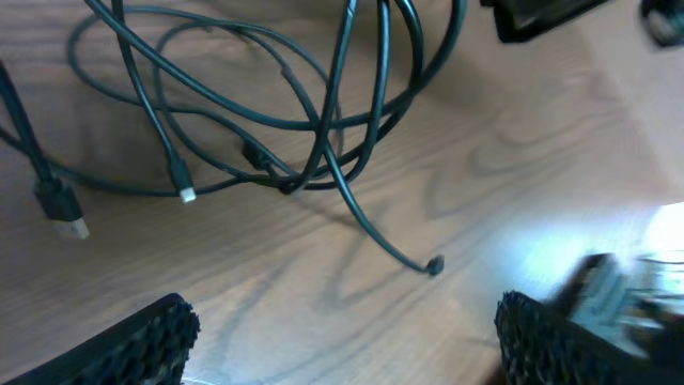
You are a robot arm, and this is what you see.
**Question:** The black USB plug seen at (56, 196) length?
**Answer:** 4.0cm

**Question:** What distance is the black USB plug seen at (56, 196) from the camera at?
**Answer:** 21.3cm

